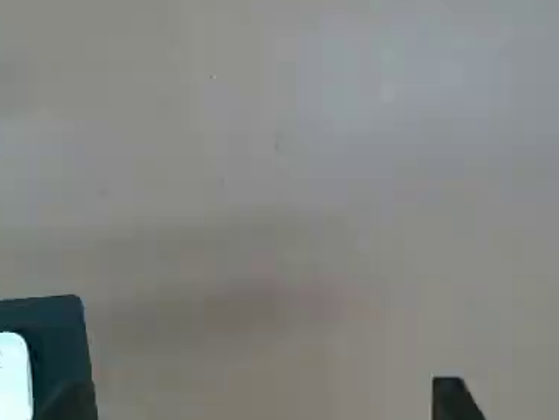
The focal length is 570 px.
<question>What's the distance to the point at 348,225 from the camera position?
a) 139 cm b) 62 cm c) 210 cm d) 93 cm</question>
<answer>b</answer>
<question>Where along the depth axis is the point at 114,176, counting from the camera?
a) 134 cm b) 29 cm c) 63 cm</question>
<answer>c</answer>
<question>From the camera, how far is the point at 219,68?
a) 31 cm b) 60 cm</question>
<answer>b</answer>
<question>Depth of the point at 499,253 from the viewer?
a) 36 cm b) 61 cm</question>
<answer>b</answer>
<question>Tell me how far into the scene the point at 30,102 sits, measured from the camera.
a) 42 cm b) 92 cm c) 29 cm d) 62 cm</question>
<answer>d</answer>
